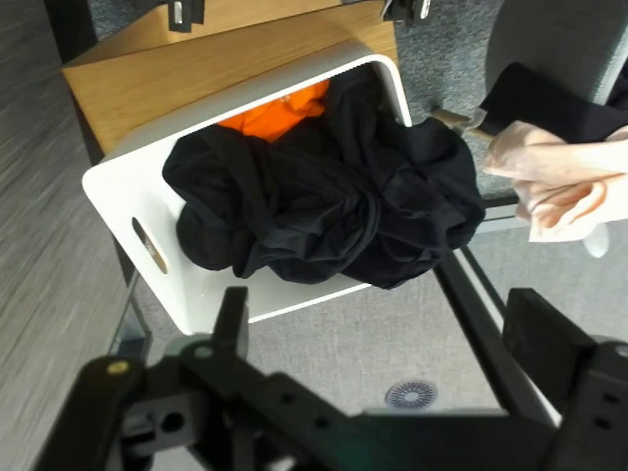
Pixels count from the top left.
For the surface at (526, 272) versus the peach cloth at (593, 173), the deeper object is the surface at (526, 272).
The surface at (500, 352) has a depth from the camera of 110.7 cm.
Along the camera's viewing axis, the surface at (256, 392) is 9.2 cm out.
